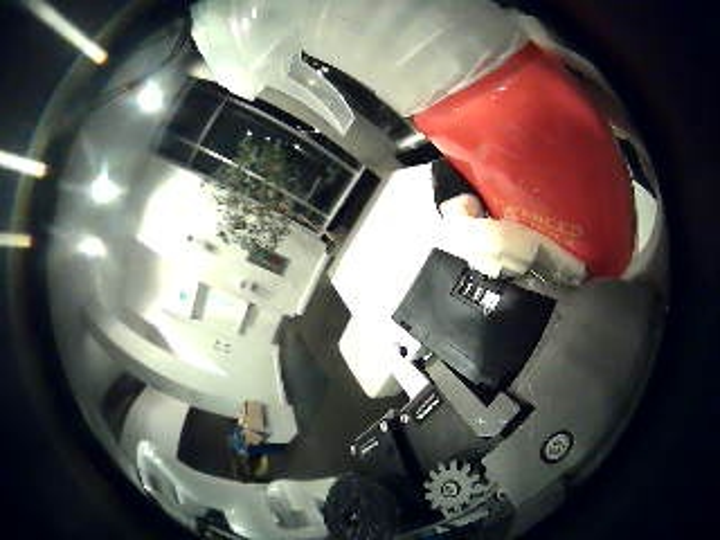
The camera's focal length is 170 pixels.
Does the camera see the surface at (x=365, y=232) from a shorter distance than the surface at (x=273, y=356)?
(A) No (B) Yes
B
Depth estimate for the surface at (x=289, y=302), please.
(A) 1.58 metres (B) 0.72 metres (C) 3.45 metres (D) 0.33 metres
C
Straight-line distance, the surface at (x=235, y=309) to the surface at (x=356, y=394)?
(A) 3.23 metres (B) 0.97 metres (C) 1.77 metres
A
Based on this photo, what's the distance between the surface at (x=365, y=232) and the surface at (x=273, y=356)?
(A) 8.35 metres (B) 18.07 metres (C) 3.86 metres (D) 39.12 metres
C
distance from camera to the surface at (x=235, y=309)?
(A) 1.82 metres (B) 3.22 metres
B
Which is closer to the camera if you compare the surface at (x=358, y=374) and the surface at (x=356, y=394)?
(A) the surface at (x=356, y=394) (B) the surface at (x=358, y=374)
B
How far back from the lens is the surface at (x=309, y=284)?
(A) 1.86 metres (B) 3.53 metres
B
